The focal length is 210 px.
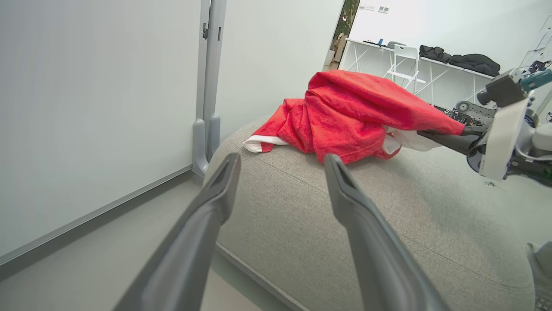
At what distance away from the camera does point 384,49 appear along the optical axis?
3.229 metres

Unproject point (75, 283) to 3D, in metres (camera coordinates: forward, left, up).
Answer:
(0.390, 0.405, -0.274)

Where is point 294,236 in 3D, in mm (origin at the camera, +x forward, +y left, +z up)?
(320, -27, -137)

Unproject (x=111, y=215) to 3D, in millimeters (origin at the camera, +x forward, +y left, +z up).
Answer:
(536, 437, -180)

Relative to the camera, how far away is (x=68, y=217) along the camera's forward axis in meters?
0.418

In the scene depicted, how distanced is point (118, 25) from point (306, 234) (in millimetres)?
485

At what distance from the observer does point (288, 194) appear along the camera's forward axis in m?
0.326

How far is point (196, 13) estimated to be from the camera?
492 millimetres

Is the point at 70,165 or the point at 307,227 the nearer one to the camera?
the point at 307,227

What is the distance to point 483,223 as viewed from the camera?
0.963 ft

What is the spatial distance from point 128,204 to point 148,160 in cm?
15.5

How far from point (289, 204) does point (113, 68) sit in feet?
1.355

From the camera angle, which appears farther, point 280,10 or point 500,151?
point 280,10

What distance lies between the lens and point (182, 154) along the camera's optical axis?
64.1 centimetres

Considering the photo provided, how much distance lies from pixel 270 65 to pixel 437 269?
31.53 inches

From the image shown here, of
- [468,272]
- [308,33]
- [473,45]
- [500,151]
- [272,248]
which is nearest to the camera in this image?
[500,151]

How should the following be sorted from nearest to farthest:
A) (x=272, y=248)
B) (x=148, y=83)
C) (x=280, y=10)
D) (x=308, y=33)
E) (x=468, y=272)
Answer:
(x=468, y=272) < (x=272, y=248) < (x=148, y=83) < (x=280, y=10) < (x=308, y=33)

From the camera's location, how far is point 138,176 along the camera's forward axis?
1.751 feet

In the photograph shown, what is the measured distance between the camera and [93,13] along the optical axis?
1.069ft

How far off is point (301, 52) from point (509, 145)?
3.140ft

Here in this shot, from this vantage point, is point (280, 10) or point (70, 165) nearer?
point (70, 165)

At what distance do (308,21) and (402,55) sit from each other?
6.359 feet

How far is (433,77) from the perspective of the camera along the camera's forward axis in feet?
9.680
